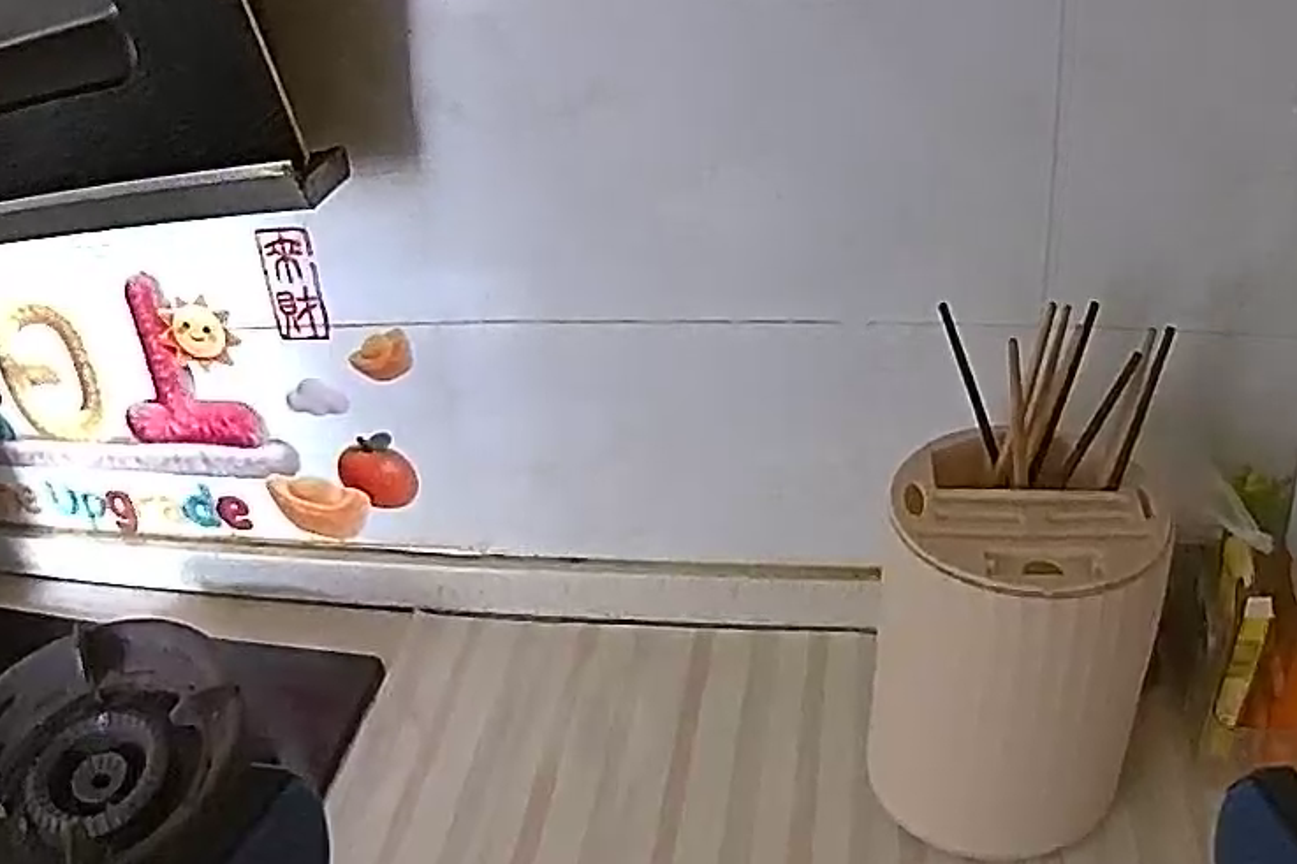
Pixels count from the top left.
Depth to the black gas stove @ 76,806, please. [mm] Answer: 543 mm.
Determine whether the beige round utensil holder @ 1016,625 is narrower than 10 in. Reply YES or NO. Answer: YES
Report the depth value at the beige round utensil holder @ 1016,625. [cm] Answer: Roughly 50.5 cm.
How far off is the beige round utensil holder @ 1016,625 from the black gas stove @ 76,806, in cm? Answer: Around 57.7 cm.
